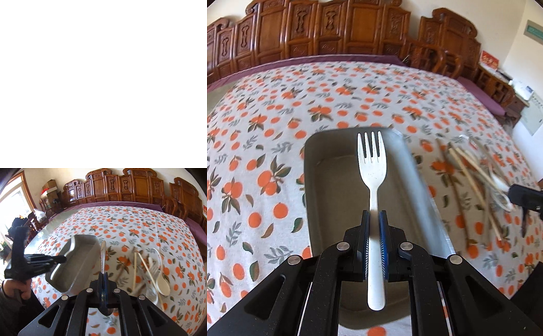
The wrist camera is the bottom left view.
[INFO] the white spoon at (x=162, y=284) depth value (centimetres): 16.7
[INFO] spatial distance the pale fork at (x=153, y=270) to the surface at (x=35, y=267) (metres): 0.298
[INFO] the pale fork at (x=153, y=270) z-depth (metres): 0.204
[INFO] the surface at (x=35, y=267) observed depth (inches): 4.5
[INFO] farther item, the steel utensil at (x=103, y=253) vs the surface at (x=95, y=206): surface at (x=95, y=206)
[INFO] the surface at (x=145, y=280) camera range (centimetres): 19.2
